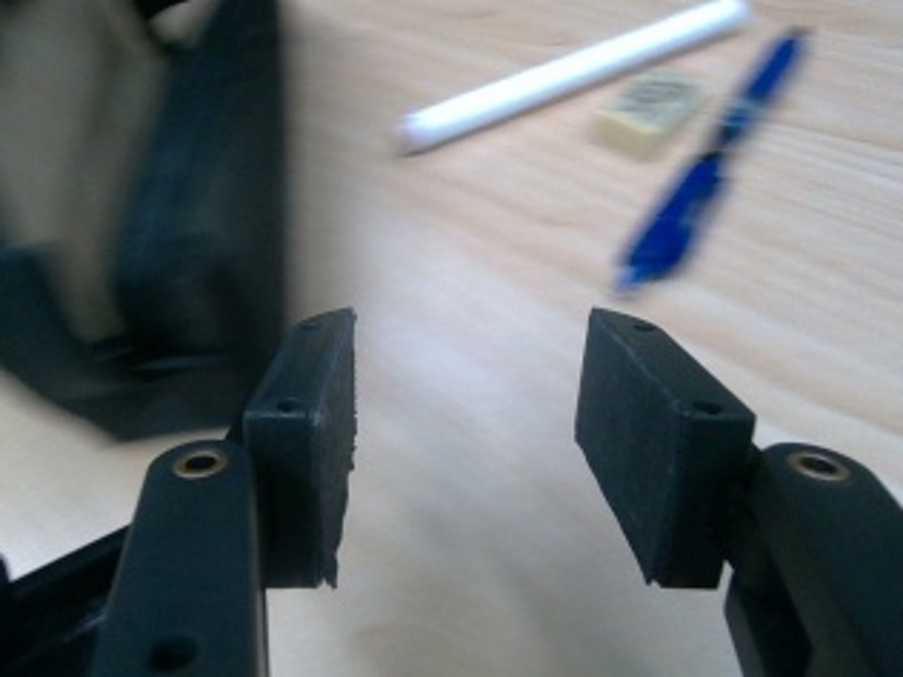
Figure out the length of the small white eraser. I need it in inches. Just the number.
1.4

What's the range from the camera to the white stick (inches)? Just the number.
8.5

